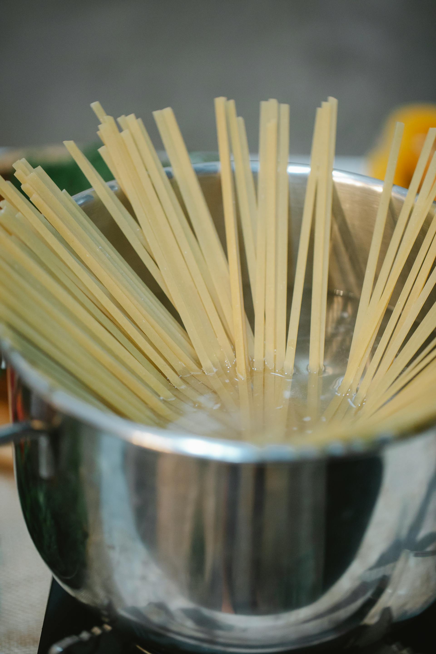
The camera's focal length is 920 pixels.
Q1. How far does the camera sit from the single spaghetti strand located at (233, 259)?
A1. 47.4 cm.

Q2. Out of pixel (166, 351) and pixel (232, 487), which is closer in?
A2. Pixel (232, 487).

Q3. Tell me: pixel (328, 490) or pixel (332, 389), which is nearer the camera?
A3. Pixel (328, 490).

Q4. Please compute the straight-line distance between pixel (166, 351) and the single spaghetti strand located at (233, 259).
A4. 5.9 cm.

